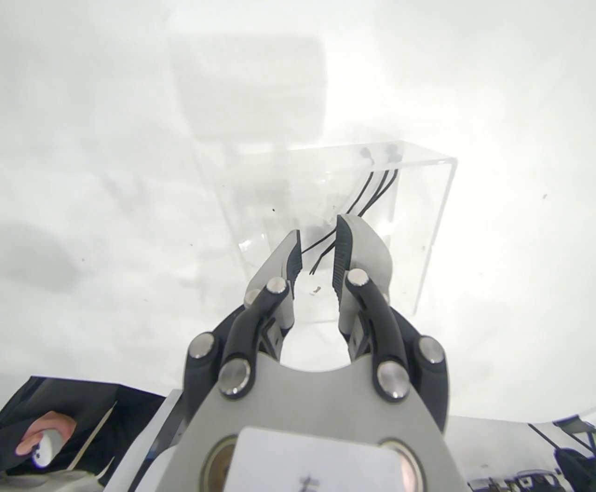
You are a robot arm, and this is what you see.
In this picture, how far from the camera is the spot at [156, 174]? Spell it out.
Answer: one hundred eighteen millimetres
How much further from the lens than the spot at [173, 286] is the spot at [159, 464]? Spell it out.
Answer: ninety-five millimetres
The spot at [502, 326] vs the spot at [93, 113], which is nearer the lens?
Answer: the spot at [93, 113]
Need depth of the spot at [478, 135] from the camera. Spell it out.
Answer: one hundred fifteen millimetres
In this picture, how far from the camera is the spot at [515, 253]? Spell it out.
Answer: one hundred sixty-one millimetres
